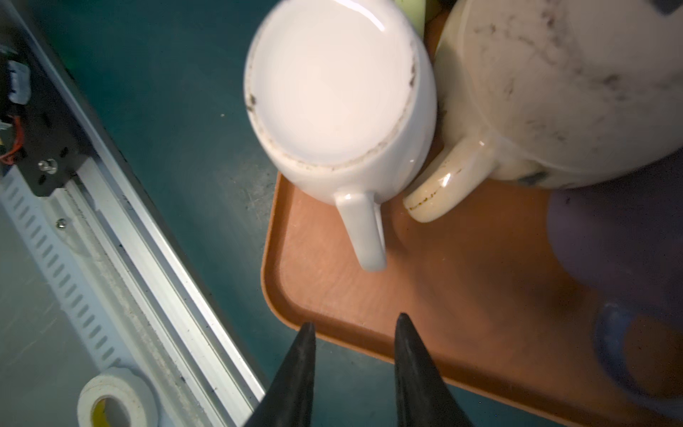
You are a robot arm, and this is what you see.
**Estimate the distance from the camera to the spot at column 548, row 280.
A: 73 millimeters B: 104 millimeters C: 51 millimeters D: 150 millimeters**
D: 150 millimeters

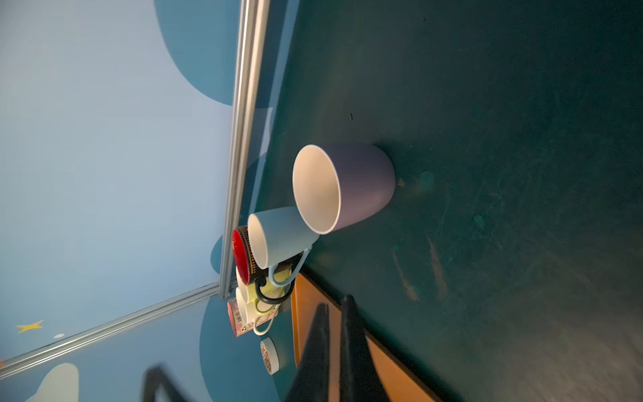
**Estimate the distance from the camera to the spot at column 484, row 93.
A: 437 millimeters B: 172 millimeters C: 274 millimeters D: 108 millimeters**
B: 172 millimeters

